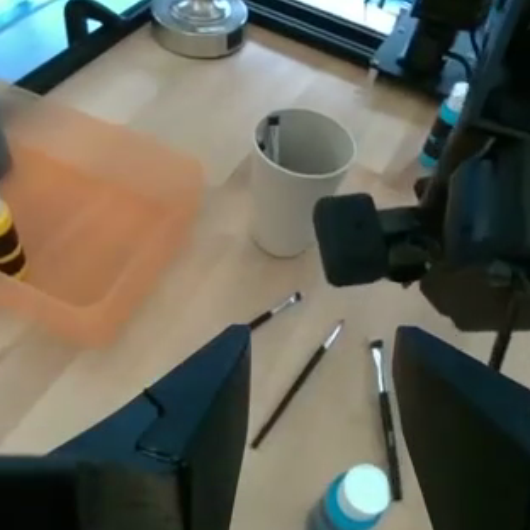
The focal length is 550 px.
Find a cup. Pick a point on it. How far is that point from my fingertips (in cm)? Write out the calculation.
Where the fingertips would meet: pixel (321, 349), depth ≈ 11.0 cm
Cup: pixel (299, 180), depth ≈ 42.6 cm
Forward = object depth − fingertip depth = 42.6 − 11.0 = 31.6 cm
Right of the fingertips ≈ 1.3 cm
Down from the fingertips ≈ -7.5 cm
Distance = √(forward² + right² + down²) = √(31.6² + 1.3² + (-7.5)²) = 32.5 cm
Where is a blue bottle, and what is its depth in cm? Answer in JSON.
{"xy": [349, 505], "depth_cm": 30.2}
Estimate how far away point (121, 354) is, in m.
0.442
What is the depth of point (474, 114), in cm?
23.9
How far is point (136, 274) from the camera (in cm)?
43.3
